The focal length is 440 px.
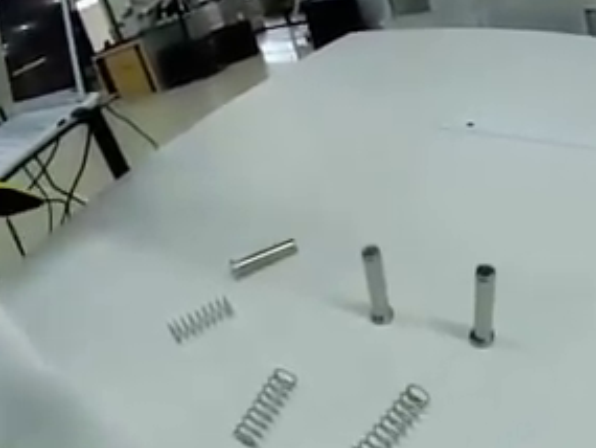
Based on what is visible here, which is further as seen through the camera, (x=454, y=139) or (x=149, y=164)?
(x=149, y=164)

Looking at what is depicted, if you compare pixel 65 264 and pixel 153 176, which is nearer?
pixel 65 264

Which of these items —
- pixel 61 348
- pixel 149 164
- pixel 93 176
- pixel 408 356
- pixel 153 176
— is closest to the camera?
pixel 408 356

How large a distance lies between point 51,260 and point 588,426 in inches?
23.40

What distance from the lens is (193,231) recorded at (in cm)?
46.7

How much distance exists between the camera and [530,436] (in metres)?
0.198

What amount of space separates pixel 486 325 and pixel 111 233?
0.447 meters

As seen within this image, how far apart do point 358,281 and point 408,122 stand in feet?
1.011

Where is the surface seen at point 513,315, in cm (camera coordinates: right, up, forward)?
(14.7, -5.8, 27.1)

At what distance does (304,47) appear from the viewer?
4.737 metres

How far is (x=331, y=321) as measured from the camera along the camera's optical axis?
31.0 cm

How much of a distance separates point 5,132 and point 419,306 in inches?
27.63

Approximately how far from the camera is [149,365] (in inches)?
12.47

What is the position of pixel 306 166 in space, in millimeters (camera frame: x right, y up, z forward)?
(10, 69, 525)

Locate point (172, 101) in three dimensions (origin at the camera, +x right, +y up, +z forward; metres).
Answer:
(-1.226, 1.244, 4.187)

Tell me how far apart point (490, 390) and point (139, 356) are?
262 mm

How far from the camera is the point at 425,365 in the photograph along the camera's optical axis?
25.8 cm

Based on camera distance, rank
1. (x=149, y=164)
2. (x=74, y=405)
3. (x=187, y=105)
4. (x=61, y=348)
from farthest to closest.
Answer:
(x=187, y=105)
(x=149, y=164)
(x=61, y=348)
(x=74, y=405)

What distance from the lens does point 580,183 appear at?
1.212 feet

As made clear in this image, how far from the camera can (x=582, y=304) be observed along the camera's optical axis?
0.849 ft

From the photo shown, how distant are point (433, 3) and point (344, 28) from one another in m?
3.558

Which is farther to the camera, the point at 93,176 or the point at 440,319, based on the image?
the point at 93,176

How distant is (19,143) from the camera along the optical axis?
52.1cm
